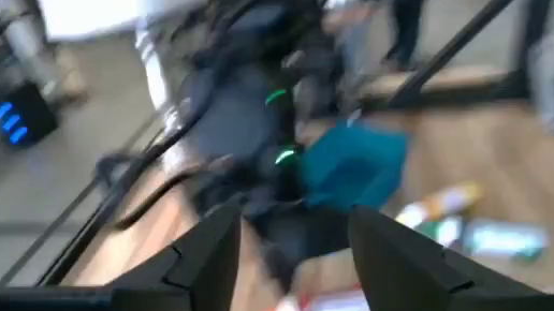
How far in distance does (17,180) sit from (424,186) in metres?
3.083

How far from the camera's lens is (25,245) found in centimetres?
195.4

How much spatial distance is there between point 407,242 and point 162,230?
52.7 cm

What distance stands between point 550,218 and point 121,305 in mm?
545

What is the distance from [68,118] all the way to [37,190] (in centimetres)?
132.3

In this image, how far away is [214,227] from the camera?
8.4 centimetres

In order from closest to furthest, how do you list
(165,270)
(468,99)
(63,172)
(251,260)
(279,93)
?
(165,270) → (279,93) → (251,260) → (468,99) → (63,172)

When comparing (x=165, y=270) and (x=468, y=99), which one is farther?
(x=468, y=99)

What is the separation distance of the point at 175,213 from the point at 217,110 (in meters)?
0.390

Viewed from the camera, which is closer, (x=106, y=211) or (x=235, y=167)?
(x=235, y=167)

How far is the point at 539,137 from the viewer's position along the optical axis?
1.944 feet

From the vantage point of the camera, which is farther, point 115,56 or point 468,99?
point 115,56

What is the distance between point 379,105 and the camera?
0.784 meters

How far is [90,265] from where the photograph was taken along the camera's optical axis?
507 millimetres

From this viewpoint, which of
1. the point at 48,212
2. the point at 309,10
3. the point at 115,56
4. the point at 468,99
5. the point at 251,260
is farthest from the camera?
the point at 115,56

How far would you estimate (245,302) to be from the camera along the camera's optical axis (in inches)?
16.18

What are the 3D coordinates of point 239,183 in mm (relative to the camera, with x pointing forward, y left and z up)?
(269, 29, -22)

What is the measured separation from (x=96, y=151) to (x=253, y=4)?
9.719 ft

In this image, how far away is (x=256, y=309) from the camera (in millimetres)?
399

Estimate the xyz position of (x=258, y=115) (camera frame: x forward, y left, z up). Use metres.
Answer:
(0.226, 0.012, 0.026)

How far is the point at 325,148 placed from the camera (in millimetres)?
587

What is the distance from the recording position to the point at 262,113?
225 mm

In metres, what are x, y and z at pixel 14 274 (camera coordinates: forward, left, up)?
(1.752, 1.366, -0.617)
